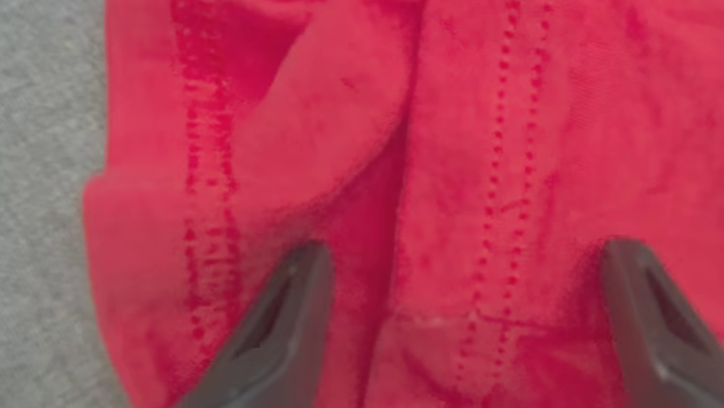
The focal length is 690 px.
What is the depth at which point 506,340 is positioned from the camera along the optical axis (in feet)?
0.325

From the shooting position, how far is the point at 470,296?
100 mm

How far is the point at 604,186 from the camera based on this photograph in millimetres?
105

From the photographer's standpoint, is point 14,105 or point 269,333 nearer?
point 269,333

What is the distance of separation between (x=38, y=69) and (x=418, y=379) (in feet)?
0.262

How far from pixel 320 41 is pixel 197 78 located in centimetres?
1.9

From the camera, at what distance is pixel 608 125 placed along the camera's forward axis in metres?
0.105

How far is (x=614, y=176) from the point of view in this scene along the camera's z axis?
0.105m

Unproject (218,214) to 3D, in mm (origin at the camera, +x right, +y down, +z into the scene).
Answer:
(-19, 1, 100)

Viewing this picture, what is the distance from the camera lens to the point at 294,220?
0.104 metres

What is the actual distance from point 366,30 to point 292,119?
0.69 inches

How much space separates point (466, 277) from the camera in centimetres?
10.0

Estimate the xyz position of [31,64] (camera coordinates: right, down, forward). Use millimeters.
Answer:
(-54, -23, 122)

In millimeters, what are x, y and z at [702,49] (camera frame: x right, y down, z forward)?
(56, -26, 107)

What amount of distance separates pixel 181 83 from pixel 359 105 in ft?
0.087

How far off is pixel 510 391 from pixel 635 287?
24 millimetres

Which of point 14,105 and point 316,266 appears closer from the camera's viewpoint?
point 316,266

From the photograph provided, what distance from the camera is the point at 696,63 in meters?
0.107

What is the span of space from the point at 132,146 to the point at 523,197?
5.7 centimetres

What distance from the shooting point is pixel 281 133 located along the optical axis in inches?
4.10
